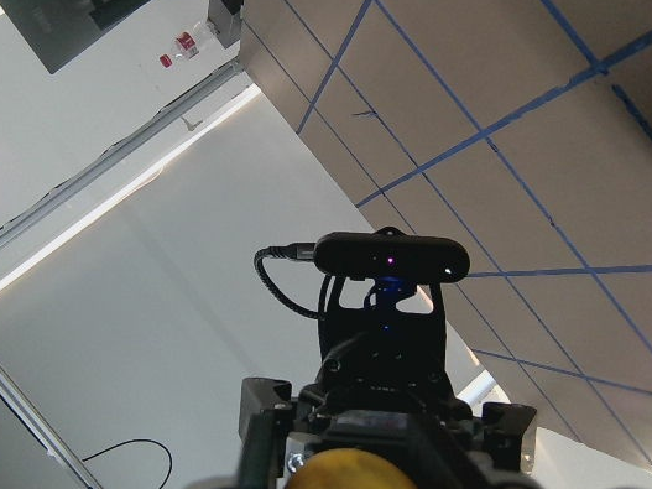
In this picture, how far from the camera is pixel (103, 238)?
240.7 centimeters

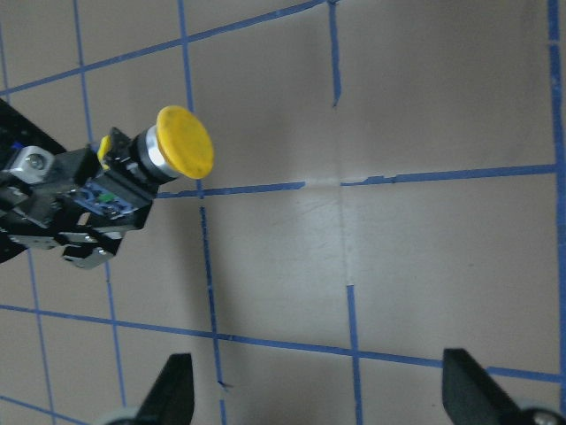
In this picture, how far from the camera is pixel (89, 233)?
30.3 centimeters

